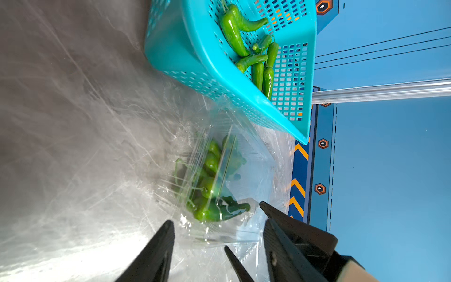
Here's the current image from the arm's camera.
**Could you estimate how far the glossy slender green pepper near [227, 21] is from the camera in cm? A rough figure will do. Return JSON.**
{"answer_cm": 23}

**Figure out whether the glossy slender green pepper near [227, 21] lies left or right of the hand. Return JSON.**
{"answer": "right"}

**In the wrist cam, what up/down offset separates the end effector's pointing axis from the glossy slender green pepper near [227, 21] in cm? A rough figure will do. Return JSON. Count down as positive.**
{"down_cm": -13}

